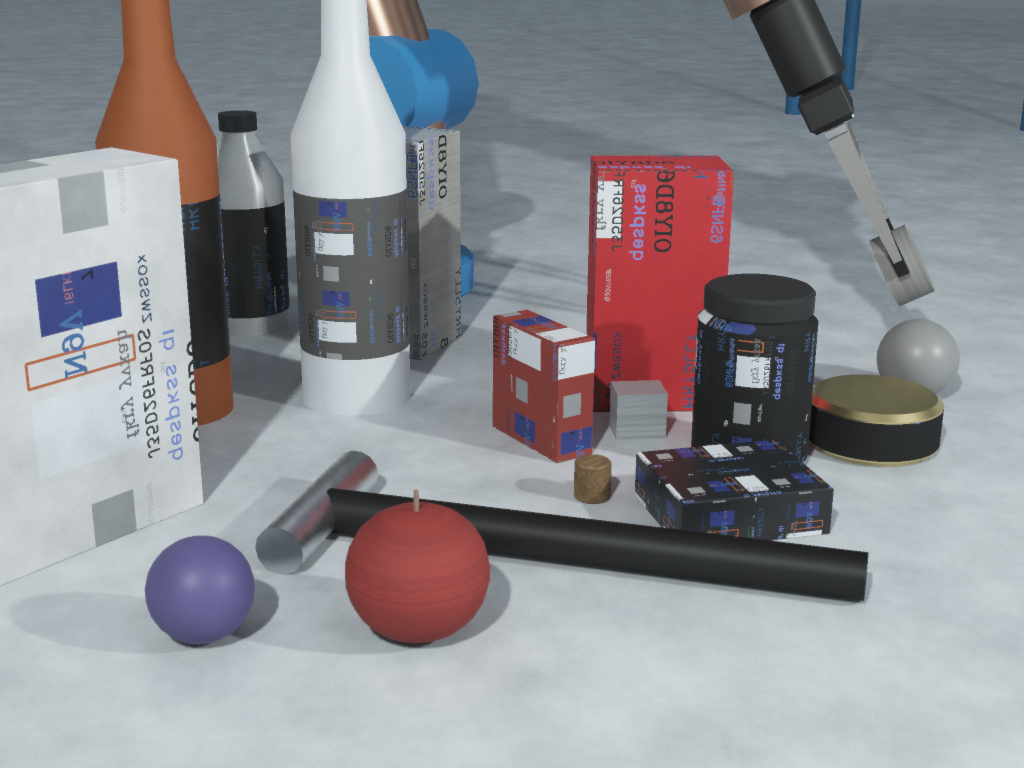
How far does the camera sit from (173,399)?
2.499 feet

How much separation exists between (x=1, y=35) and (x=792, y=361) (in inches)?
129.72

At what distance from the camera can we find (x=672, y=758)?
0.561 meters

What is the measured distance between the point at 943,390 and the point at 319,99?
475 mm

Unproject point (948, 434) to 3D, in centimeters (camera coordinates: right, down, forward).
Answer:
(29.0, 3.4, 90.9)

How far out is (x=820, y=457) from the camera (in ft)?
2.853

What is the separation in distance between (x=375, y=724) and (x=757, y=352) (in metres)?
0.343

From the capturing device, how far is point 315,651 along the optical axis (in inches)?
25.20

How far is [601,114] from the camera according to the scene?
2298 millimetres

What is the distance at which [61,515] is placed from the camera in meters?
0.719

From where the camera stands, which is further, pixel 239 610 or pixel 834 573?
pixel 834 573

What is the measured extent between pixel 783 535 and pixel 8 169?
0.454 metres

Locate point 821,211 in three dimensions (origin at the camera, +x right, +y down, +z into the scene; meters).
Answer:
(0.356, -0.199, 1.575)

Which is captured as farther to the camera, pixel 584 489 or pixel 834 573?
pixel 584 489

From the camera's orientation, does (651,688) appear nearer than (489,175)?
Yes

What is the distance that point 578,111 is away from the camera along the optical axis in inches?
91.74

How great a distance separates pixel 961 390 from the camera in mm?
992
